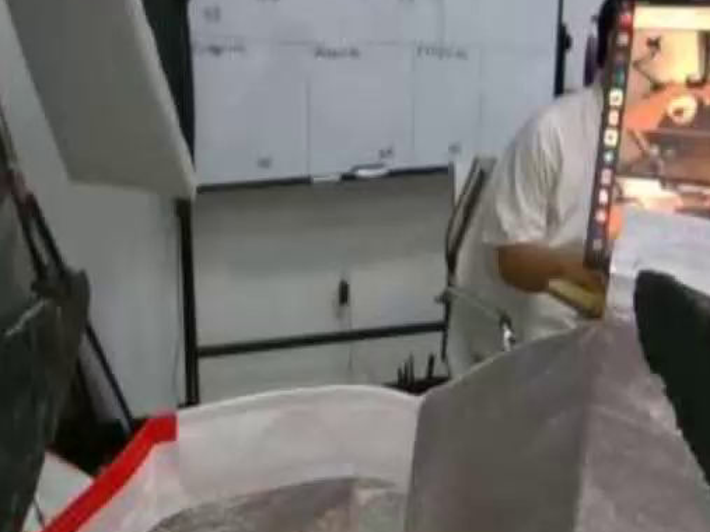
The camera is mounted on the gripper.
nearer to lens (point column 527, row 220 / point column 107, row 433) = Point column 527, row 220.
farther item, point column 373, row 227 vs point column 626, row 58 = Point column 373, row 227.
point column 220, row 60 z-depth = 261 centimetres.
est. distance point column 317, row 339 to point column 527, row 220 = 139 centimetres.
